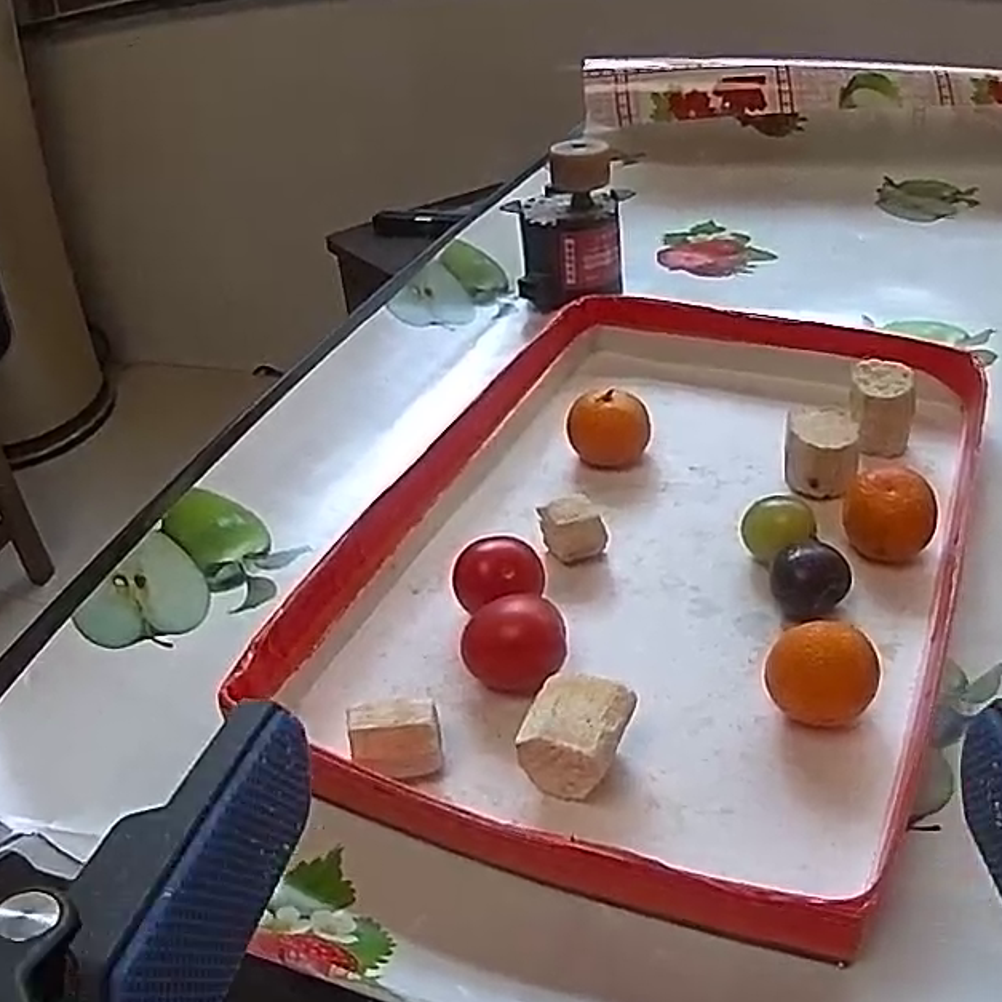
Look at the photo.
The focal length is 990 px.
[request] The orange near (820, 670) width?
(a) 2.9 inches
(b) 1.4 inches
[reply] (b)
[request] Please tell me the depth of the small beige cube near (580, 713) as seen from the camera.
(a) 5.1 inches
(b) 10.7 inches
[reply] (b)
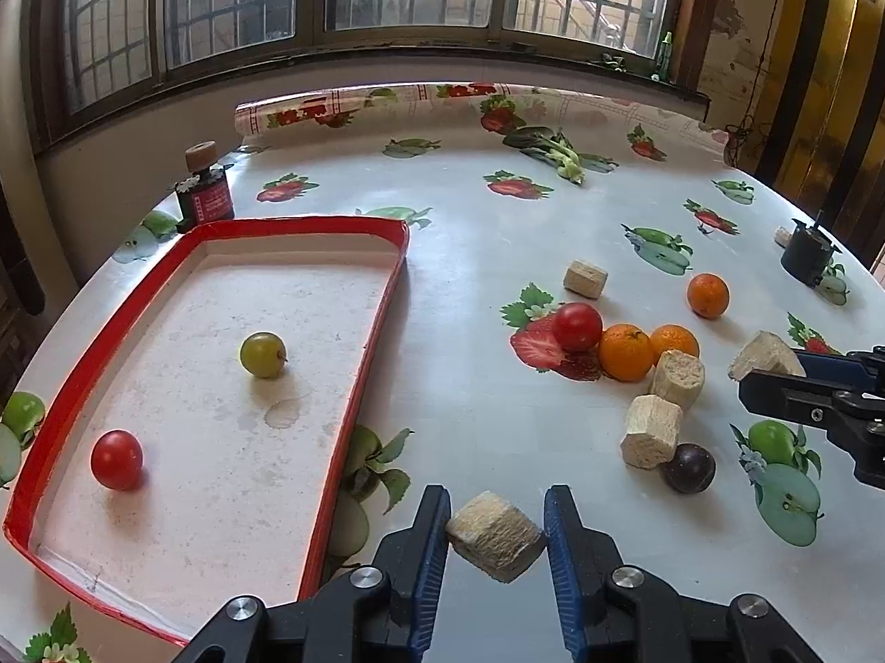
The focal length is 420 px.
[request] The red tomato near (578, 325) width?
(a) 0.6 inches
(b) 1.2 inches
[reply] (b)
[request] Please tell me the depth of the dark jar as seen from the camera.
(a) 12.0 inches
(b) 6.1 inches
[reply] (a)
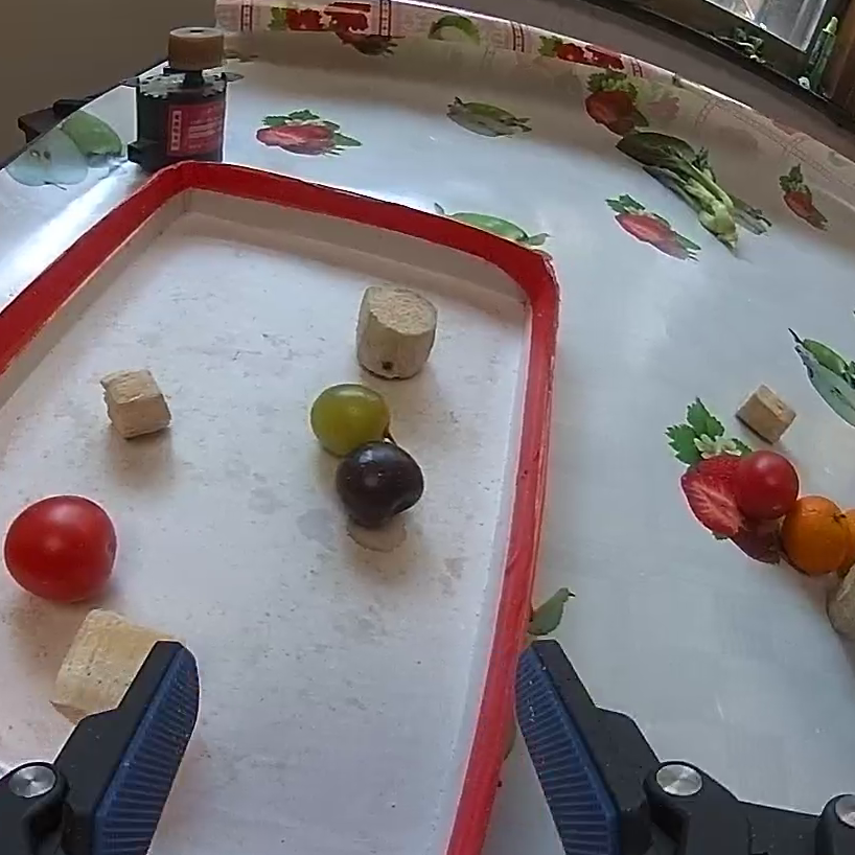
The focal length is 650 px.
[request] The dark fruit near (377, 482) width?
(a) 1.1 inches
(b) 0.2 inches
(c) 0.5 inches
(d) 2.2 inches
[reply] (a)
[request] Please tell me the depth of the red tomato near (59, 548) as seen from the camera.
(a) 6.5 inches
(b) 13.0 inches
[reply] (a)
